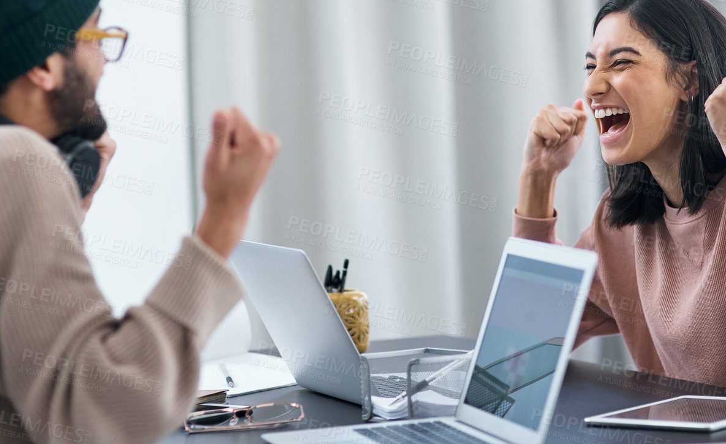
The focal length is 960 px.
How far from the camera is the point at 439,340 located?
1851 mm

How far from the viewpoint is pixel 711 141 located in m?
1.61

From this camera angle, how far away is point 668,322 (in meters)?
1.61

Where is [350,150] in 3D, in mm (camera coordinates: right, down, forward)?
(-33, -186, 2515)

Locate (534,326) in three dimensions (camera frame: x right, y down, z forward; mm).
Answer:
(184, 112, 1027)

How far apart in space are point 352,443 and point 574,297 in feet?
0.93

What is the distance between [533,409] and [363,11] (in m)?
1.76

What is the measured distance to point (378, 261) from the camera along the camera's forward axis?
8.42 ft

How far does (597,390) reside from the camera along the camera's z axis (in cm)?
132

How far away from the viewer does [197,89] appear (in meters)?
2.38

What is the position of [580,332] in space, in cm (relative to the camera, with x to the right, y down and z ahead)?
(42, 21, 184)

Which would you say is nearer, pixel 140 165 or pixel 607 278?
pixel 607 278

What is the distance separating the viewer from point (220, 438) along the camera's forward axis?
112cm

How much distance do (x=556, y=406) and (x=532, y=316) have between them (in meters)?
0.24

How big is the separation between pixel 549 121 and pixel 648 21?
0.87ft

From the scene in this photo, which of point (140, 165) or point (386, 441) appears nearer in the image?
point (386, 441)

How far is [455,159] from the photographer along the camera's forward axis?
270 centimetres

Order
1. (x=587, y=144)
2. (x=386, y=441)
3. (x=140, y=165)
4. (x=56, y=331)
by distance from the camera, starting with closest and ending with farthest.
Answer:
(x=56, y=331) → (x=386, y=441) → (x=140, y=165) → (x=587, y=144)

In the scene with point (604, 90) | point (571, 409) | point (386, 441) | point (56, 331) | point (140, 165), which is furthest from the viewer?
point (140, 165)

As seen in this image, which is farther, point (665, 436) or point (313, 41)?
point (313, 41)

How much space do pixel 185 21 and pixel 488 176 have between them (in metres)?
0.94

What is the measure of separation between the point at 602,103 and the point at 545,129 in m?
0.15

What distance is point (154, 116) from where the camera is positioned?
233 cm
